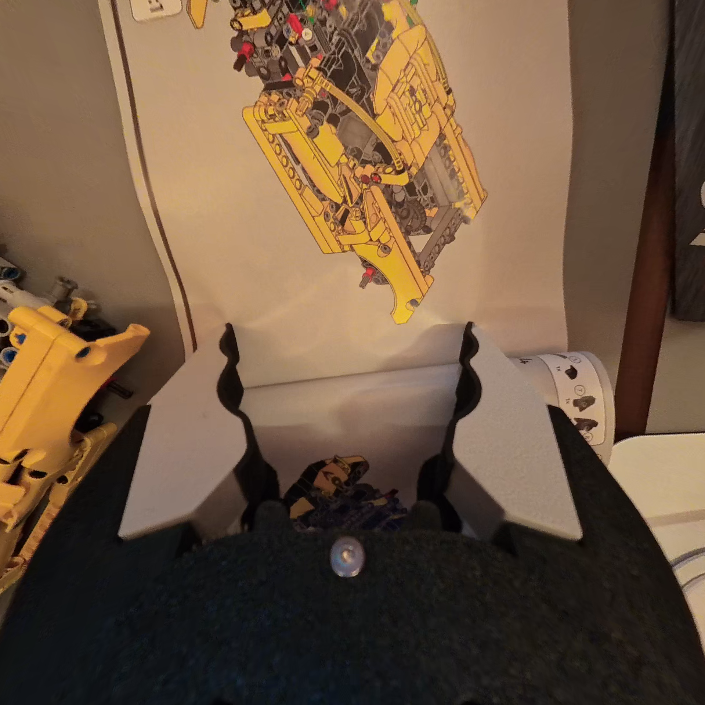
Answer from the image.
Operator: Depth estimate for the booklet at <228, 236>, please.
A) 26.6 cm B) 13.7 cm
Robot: B
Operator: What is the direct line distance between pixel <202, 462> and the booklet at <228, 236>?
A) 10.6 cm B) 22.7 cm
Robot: A
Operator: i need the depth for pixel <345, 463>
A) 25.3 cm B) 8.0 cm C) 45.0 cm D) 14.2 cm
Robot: D
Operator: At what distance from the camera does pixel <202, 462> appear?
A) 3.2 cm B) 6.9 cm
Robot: B
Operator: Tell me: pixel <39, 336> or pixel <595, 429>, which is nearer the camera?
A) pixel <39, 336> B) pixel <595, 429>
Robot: A
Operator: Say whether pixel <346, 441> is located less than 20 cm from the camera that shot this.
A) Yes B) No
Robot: A
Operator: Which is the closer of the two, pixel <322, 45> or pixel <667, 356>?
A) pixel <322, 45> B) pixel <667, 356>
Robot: A
